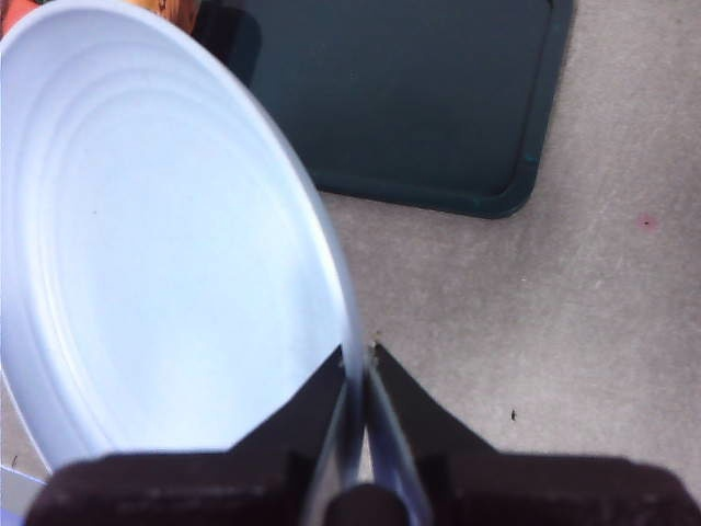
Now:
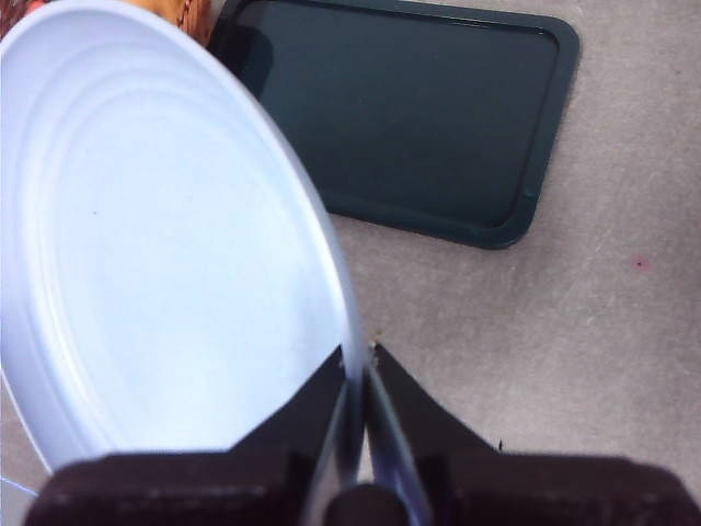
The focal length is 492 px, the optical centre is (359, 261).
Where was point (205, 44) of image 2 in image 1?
[190, 30]
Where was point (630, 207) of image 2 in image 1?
[634, 165]
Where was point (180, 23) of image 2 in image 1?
[162, 8]
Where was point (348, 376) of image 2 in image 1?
on the gripper
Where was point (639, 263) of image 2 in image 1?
[646, 222]
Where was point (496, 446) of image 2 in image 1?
[508, 419]
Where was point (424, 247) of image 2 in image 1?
[425, 221]
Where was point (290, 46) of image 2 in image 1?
[277, 25]
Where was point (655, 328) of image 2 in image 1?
[665, 287]
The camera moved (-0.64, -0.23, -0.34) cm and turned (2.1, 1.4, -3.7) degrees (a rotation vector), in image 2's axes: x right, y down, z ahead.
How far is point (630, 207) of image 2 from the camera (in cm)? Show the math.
Same point in image 1: (634, 165)
Lens distortion: small
Corrected for the turn = (634, 165) rotated by (-2.1, -1.4, 3.7) degrees = (622, 202)
Disparity in x = 622 - 630 = -8 px, too small to triangulate
Depth by eye ~ 30.2 cm
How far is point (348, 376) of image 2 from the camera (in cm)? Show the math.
Same point in image 1: it moves with the camera, so can't triangulate
Depth by eye ~ 11.1 cm
